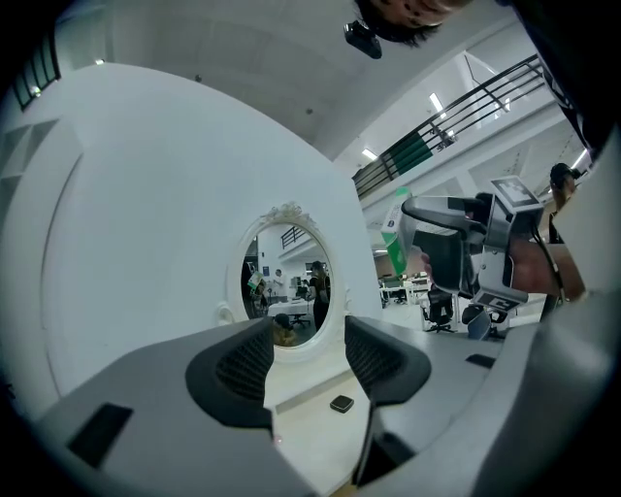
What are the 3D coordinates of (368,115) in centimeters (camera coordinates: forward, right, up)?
(351.1, 182.2, 413.9)

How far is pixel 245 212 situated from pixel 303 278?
0.419 meters

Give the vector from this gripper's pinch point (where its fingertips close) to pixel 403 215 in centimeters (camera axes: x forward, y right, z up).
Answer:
(9.2, 13.5, 10.2)

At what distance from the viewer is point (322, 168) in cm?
107.6

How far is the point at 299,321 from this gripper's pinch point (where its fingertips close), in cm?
60.7

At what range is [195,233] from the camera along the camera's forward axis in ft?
1.641

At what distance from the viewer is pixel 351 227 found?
3.427ft

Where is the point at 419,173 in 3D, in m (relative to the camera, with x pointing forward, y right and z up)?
(2.216, 2.064, 1.400)

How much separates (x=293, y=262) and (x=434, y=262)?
1.926ft

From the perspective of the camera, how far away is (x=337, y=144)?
475.2 cm

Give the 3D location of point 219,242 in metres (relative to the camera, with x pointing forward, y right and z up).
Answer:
(0.546, -0.371, 0.021)

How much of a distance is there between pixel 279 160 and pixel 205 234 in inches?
25.06

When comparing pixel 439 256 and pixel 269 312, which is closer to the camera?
pixel 439 256

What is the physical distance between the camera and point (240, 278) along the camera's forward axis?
517 millimetres

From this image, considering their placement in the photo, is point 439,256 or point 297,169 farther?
point 297,169

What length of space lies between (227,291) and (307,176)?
837mm

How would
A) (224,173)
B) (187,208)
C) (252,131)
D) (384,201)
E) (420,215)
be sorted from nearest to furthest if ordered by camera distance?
1. (420,215)
2. (187,208)
3. (224,173)
4. (252,131)
5. (384,201)

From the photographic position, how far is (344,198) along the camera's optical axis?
111.2 centimetres

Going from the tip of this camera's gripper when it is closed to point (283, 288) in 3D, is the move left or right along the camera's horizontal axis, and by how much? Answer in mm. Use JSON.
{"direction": "left", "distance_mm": 128}

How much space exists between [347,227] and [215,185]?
0.839 metres

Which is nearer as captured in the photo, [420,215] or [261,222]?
[420,215]

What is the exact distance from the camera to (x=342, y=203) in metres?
1.068

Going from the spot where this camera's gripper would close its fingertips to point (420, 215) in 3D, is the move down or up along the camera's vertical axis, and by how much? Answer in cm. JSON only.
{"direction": "up", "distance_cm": 9.9}

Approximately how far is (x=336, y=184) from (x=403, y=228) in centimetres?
101.7

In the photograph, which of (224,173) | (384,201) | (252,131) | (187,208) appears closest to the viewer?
(187,208)

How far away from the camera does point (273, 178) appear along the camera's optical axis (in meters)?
0.769

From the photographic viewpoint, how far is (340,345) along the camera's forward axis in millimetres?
669
